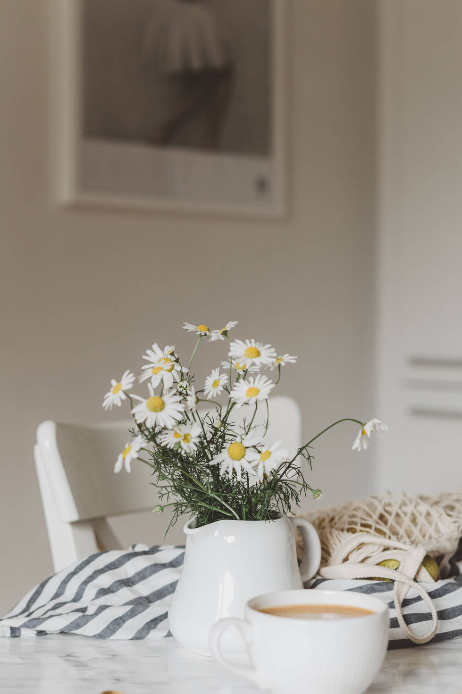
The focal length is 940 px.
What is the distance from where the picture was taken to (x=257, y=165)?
2.15 metres

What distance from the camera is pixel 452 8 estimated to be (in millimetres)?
2277

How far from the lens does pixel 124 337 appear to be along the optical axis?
196 cm

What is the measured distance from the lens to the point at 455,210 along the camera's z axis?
2287mm

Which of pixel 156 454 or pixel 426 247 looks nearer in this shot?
pixel 156 454

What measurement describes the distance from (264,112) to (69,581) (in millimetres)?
1484

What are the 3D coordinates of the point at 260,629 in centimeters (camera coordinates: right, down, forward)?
(2, 18, 61)

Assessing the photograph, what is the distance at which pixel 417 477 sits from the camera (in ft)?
7.83

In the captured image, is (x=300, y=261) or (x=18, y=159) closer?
(x=18, y=159)

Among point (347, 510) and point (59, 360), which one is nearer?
point (347, 510)

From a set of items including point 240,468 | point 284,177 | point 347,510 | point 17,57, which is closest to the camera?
point 240,468

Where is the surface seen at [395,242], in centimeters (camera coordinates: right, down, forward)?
(42, -27, 242)

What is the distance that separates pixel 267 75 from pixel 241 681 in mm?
1715

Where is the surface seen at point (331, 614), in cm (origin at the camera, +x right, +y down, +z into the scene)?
(7, 19, 65)

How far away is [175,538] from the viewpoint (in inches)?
81.3

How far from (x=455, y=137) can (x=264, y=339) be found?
69cm

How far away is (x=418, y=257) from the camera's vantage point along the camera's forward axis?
2369 millimetres

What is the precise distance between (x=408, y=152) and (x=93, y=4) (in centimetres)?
90

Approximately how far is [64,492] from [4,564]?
809mm

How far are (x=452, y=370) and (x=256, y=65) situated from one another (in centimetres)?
86

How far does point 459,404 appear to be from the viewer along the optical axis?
2286 millimetres

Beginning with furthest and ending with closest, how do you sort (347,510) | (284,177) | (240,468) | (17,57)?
(284,177) → (17,57) → (347,510) → (240,468)

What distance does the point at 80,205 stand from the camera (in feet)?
6.12
